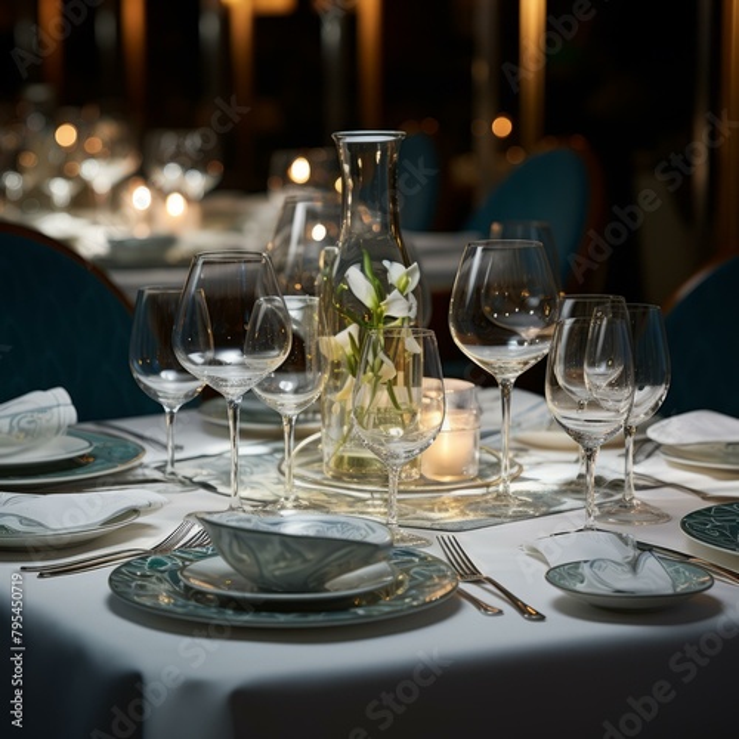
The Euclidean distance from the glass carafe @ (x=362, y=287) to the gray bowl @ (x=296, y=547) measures 0.39 meters.
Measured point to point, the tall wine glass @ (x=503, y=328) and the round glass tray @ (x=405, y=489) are 0.16 meters apart.
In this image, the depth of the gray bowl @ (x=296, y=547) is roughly 1.52 meters.
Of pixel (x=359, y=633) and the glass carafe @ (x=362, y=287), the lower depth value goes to pixel (x=359, y=633).
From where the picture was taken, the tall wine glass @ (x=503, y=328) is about 1.88 meters away.
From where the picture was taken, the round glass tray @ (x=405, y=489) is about 1.88 meters away.
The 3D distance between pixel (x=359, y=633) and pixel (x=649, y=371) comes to 0.42 meters.
